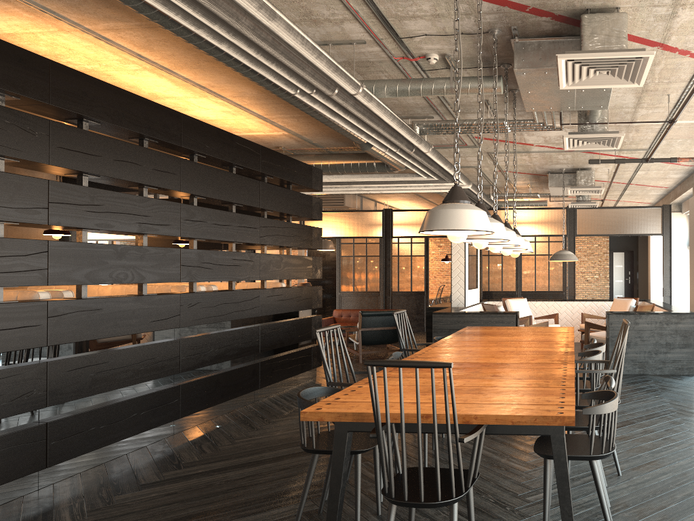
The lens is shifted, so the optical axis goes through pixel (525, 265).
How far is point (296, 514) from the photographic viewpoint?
3.20m

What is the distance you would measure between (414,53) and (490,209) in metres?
7.48

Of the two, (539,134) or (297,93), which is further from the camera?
(539,134)

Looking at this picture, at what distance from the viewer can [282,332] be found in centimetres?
648

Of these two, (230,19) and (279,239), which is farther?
(279,239)

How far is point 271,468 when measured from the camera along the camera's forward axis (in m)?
3.96

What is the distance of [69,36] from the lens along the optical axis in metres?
4.12

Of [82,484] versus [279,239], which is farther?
[279,239]

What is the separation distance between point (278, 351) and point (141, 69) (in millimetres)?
3176

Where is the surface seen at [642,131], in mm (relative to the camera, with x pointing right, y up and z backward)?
(1444, 1661, -6981)

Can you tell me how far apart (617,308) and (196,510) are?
785 cm

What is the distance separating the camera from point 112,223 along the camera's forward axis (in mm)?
4098

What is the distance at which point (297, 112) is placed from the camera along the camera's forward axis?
6.07m

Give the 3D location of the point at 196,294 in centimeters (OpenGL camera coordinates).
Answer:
(-292, -25, -500)

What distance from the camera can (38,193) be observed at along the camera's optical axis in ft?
11.6

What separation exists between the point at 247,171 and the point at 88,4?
8.10ft

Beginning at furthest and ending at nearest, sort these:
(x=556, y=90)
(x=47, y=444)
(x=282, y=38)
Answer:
(x=556, y=90)
(x=47, y=444)
(x=282, y=38)

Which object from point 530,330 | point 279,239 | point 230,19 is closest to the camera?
point 230,19

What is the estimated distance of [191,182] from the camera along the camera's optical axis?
4945 mm

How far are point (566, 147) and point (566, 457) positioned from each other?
13.7 feet

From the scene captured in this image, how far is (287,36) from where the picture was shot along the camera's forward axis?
3.19 m

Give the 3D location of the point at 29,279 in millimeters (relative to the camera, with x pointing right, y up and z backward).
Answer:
(-3055, -84, -3471)

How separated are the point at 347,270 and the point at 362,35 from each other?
32.2 ft
